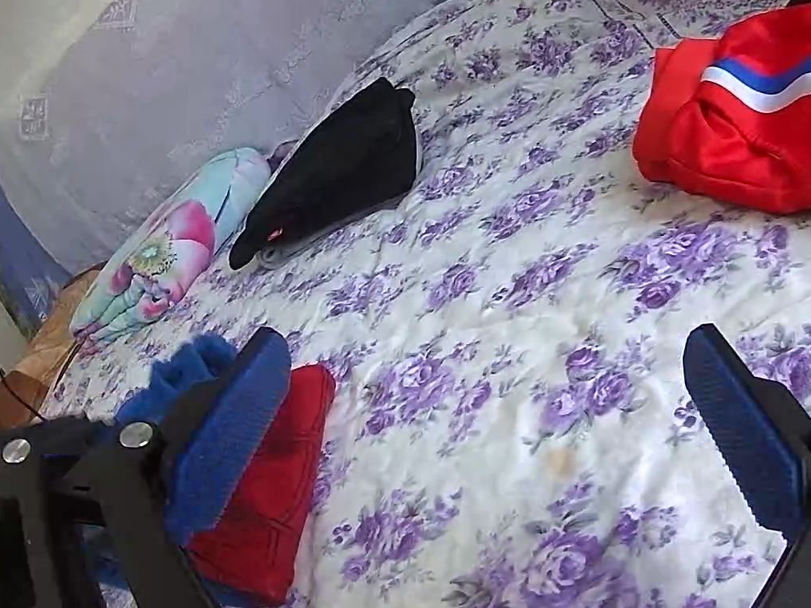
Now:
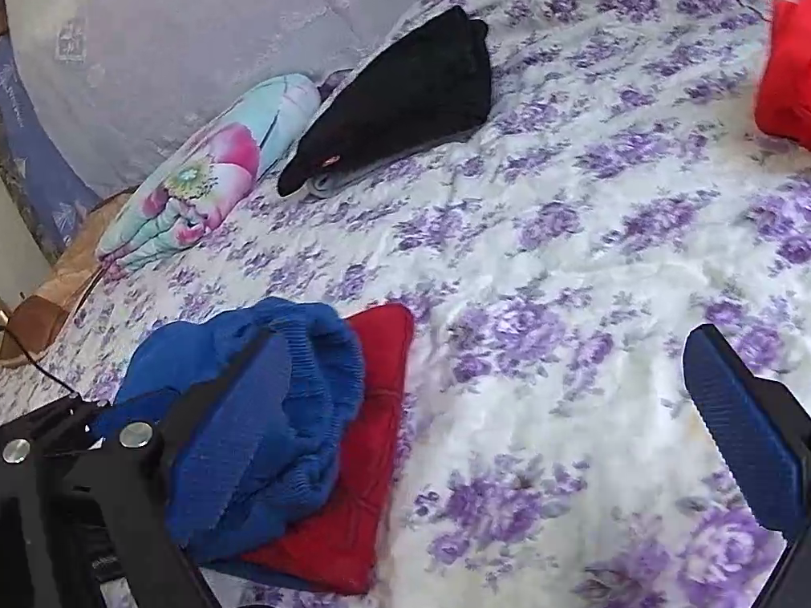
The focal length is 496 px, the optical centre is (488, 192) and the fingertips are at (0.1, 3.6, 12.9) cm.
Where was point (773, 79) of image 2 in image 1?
[645, 130]
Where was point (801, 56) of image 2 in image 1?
[672, 105]
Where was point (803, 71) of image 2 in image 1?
[672, 120]
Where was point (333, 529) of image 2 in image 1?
[261, 551]
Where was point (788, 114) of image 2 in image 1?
[662, 162]
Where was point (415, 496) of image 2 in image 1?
[334, 527]
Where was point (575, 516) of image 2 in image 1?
[448, 538]
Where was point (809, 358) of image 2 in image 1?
[653, 397]
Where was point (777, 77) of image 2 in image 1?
[649, 128]
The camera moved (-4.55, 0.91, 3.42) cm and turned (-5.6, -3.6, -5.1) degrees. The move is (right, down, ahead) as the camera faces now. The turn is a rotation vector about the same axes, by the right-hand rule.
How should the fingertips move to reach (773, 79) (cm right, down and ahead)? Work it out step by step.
Same point in image 1: (645, 130)
Lens distortion: too large to triangulate
Estimated depth ≈ 25.0 cm
Right of the camera ≈ 16.7 cm
Down from the camera ≈ -6.7 cm
From the fingertips = (right, down, depth) - fingertips = (16.7, -6.7, 25.0) - (0.1, 3.6, 12.9) = (16.6, -10.3, 12.1) cm
Is that point where the fingertips would close? no
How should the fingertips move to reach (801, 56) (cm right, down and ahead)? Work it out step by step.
Same point in image 1: (672, 105)
Lens distortion: too large to triangulate
Estimated depth ≈ 23.7 cm
Right of the camera ≈ 18.1 cm
Down from the camera ≈ -7.9 cm
From the fingertips = (right, down, depth) - fingertips = (18.1, -7.9, 23.7) - (0.1, 3.6, 12.9) = (18.0, -11.5, 10.8) cm
Is that point where the fingertips would close? no
